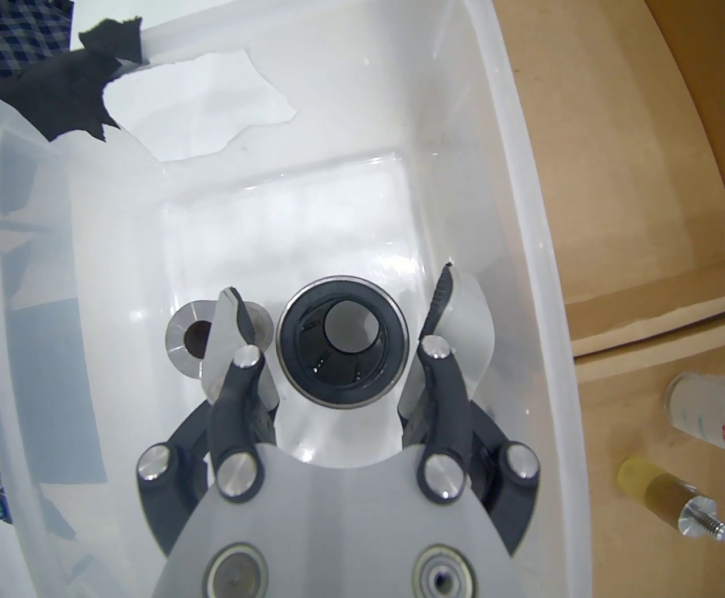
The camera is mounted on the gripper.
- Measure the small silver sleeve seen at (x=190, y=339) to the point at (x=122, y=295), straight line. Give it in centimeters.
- 9 centimeters
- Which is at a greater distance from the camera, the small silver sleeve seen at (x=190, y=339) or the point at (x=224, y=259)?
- the point at (x=224, y=259)
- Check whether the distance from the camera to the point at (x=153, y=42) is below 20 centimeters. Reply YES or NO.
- YES
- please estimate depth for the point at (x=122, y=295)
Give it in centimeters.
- 18 centimeters
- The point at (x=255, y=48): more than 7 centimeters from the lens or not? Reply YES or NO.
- YES
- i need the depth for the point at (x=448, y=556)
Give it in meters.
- 0.05 meters
